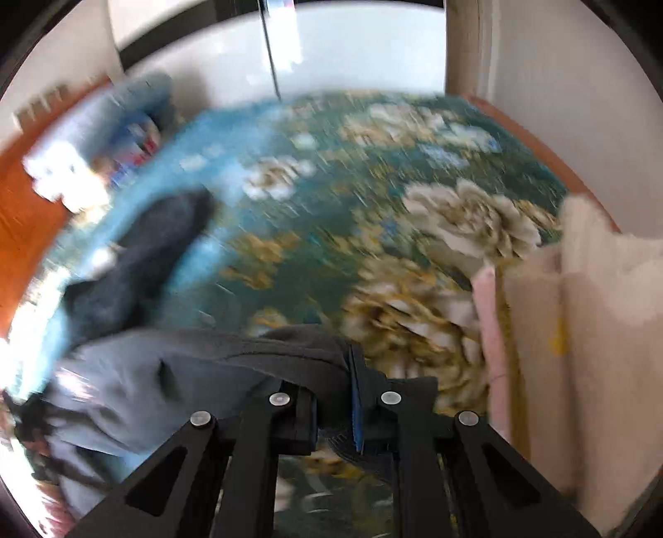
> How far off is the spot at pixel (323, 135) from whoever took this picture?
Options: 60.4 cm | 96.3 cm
60.4 cm
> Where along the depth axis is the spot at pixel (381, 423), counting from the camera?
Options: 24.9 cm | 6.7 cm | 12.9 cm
6.7 cm
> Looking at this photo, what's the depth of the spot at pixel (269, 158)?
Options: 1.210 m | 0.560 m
0.560 m
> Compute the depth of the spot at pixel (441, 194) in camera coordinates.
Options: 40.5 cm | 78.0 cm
40.5 cm
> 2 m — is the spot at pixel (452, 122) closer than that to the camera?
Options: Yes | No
Yes
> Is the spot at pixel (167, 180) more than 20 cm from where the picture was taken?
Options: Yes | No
Yes
